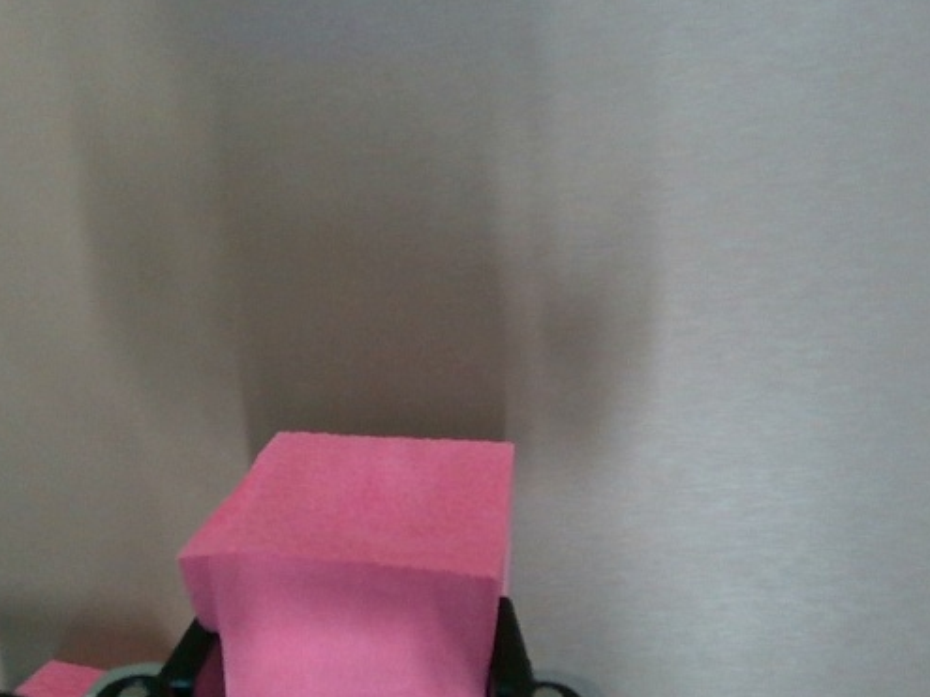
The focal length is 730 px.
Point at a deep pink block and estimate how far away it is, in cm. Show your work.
Pixel: (348, 570)
Opposite edges: (202, 623), (491, 636)
Apparent span = sqrt((491 - 202)^2 + (636 - 623)^2) = 289 px
True span ≈ 5.3 cm
Distance from the camera = focal length * true span / apparent span = 730 * 5.3 / 289 = 13.4 cm
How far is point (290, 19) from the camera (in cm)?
17.5
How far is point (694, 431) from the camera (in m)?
0.176
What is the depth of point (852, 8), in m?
0.149
